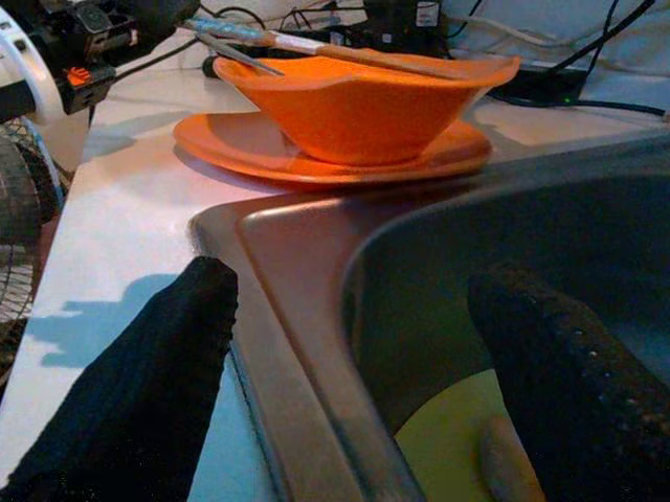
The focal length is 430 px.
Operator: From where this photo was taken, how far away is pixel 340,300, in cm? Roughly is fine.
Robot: 18
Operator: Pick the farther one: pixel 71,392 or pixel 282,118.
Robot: pixel 282,118
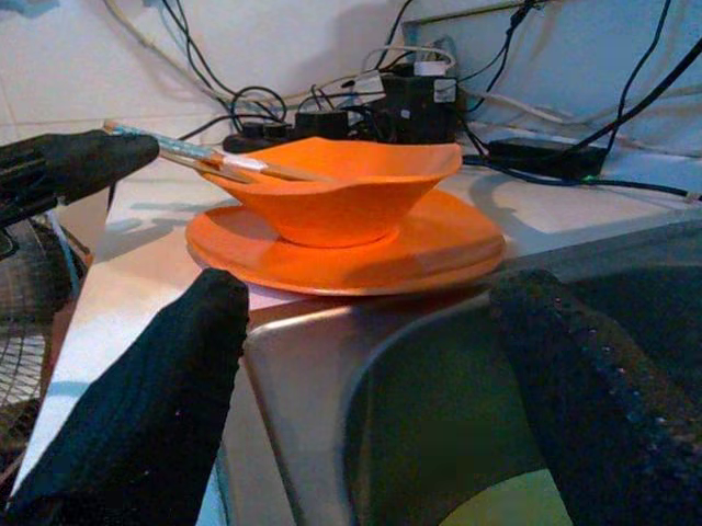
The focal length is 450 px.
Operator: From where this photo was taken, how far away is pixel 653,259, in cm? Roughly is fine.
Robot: 31
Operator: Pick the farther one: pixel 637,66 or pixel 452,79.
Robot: pixel 452,79
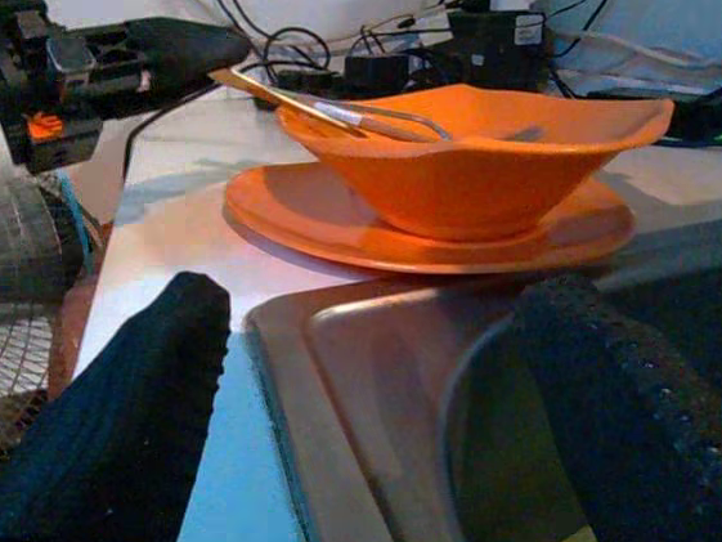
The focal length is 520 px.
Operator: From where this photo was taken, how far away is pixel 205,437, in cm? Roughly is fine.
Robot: 9
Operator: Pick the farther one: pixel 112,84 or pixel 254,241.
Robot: pixel 254,241
